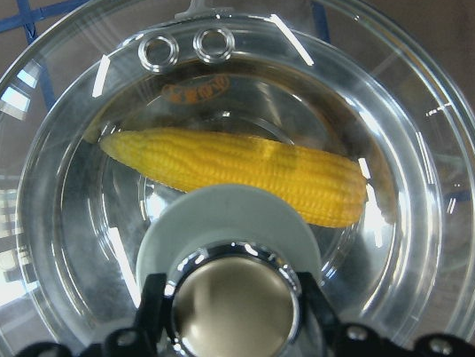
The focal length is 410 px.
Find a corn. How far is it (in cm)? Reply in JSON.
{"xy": [321, 183], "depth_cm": 25.8}
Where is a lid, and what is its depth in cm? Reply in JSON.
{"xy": [271, 55], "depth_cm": 20.7}
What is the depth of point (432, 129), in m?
0.191
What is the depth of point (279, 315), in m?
0.127
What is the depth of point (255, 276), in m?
0.127
